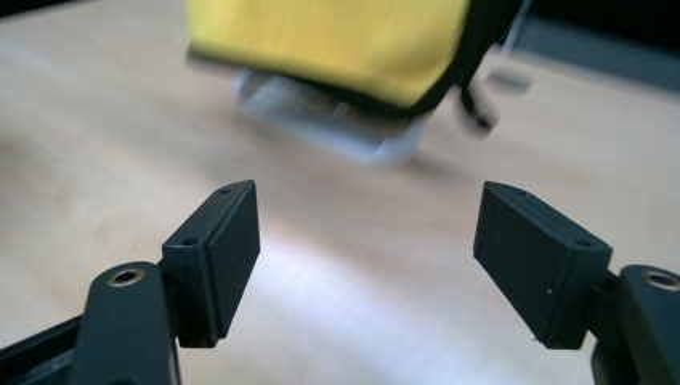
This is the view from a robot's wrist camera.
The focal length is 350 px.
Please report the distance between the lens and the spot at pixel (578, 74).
The spot at pixel (578, 74) lies at roughly 42 centimeters from the camera.
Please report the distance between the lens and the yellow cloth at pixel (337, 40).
The yellow cloth at pixel (337, 40) lies at roughly 20 centimeters from the camera.
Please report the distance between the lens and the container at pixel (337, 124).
The container at pixel (337, 124) lies at roughly 28 centimeters from the camera.
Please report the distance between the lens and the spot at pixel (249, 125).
The spot at pixel (249, 125) lies at roughly 30 centimeters from the camera.
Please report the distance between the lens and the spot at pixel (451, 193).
The spot at pixel (451, 193) lies at roughly 26 centimeters from the camera.
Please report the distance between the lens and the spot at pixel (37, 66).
The spot at pixel (37, 66) lies at roughly 34 centimeters from the camera.
